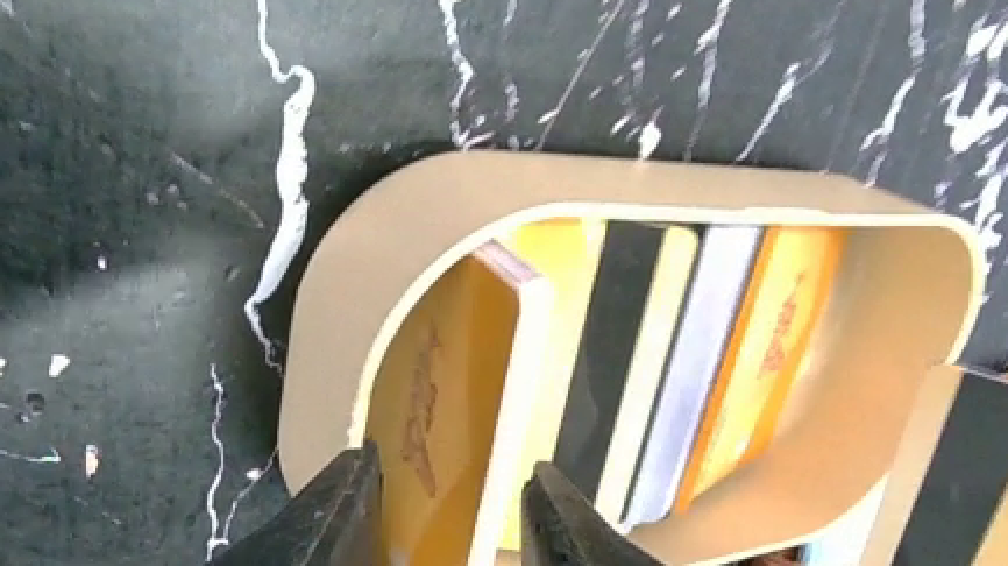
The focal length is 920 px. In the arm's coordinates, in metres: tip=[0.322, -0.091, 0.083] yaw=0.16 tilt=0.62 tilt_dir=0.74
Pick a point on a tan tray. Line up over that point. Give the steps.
Tan tray: pixel (906, 294)
Going straight down, the gripper lands at: (300, 307)
Gap right in the picture ≈ 0.172 m
Gap up in the picture ≈ -0.030 m
Picture right, in the arm's axes = (cos(yaw), sin(yaw)) = (cos(0.16), sin(0.16)) = (0.987, 0.159)
Picture up, in the arm's axes = (-sin(yaw), cos(yaw)) = (-0.159, 0.987)
Move = gap right × picture right + gap up × picture up = 0.172 × (0.987, 0.159) + (-0.030) × (-0.159, 0.987) = (0.175, -0.002) m
New position = tip + move = (0.322, -0.091) + (0.175, -0.002) = (0.497, -0.093) m
Length of the move = √(0.175² + (-0.002)²) = 0.175 m
Lined up already (within 0.02 m)? 0.175 ≥ 0.02, so no
